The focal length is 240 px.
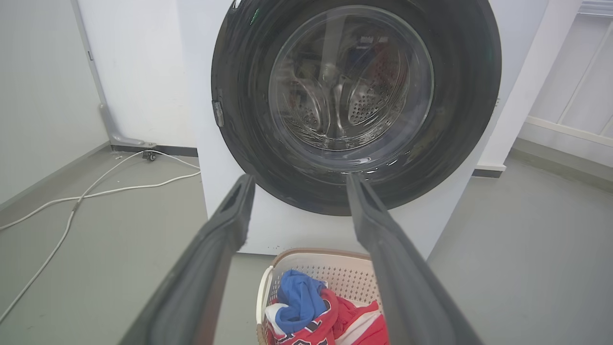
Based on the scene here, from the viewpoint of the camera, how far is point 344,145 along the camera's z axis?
1.772 ft

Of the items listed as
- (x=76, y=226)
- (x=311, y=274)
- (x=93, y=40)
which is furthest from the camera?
(x=93, y=40)

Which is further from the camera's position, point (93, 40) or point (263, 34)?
point (93, 40)

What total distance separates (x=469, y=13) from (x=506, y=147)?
1.121m

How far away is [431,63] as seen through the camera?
0.396 meters

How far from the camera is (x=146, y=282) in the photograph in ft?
2.000

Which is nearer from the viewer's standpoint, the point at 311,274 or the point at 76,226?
the point at 311,274

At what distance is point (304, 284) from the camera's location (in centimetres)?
46.1

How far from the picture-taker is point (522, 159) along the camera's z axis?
4.650ft

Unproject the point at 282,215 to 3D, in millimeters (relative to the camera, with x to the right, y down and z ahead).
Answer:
(-56, 123, 590)

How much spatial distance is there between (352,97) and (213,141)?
0.997 feet

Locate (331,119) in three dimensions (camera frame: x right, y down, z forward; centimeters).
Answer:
(5.8, -10.3, 51.2)

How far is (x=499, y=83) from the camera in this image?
37.2cm

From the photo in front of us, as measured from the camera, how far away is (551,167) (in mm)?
1329

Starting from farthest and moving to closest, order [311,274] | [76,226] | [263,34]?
1. [76,226]
2. [311,274]
3. [263,34]

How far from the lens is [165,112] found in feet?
3.557

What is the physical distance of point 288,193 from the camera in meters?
0.511

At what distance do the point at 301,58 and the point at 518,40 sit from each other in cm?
37.2

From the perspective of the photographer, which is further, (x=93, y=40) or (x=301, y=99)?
(x=93, y=40)

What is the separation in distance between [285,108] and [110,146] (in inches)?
45.44

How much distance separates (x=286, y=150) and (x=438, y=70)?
0.314m

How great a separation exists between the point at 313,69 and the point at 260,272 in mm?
541

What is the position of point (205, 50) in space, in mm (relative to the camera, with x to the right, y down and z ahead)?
(-173, -204, 407)
